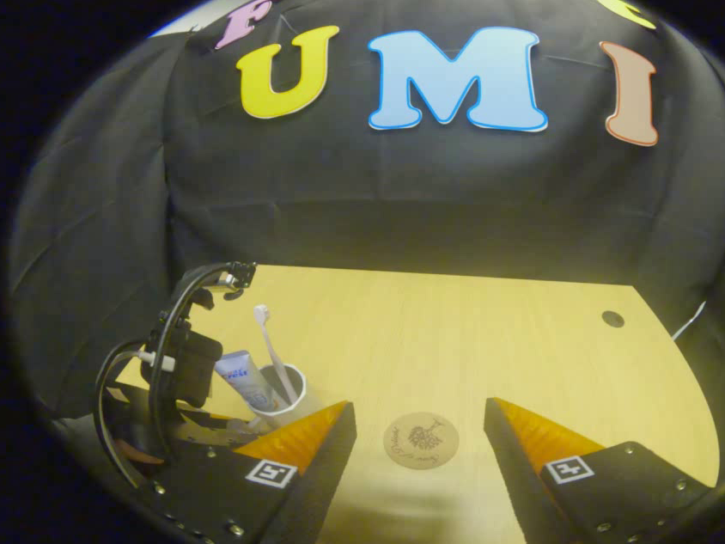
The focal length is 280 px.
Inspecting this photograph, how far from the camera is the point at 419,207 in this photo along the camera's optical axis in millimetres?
565

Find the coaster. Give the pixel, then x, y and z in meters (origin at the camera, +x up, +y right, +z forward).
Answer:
[421, 440], at (-0.227, 0.060, 0.268)

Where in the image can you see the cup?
(288, 405)

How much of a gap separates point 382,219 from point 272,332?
0.35m

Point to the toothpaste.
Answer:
(243, 379)

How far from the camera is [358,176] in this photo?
1.883 feet

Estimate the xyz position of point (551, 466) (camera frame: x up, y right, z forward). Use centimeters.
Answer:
(-7.3, 5.8, 5.3)

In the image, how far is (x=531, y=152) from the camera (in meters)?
0.42

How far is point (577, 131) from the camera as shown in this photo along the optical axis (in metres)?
0.35

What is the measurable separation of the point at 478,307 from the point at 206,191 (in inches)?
32.48

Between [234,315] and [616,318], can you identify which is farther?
[234,315]

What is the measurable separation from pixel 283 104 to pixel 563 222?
714mm

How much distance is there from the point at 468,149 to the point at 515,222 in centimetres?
19.9

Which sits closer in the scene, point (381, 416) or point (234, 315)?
point (381, 416)

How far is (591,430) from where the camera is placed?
20.8 centimetres

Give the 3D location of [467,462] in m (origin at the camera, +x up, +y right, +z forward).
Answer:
(-0.250, 0.108, 0.229)

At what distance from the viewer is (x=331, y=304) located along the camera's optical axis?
56.2 centimetres

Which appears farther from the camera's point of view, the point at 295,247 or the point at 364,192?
the point at 295,247

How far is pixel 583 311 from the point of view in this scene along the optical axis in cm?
42.1

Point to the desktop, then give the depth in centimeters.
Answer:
(470, 340), 41.6 centimeters

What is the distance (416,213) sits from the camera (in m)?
0.57
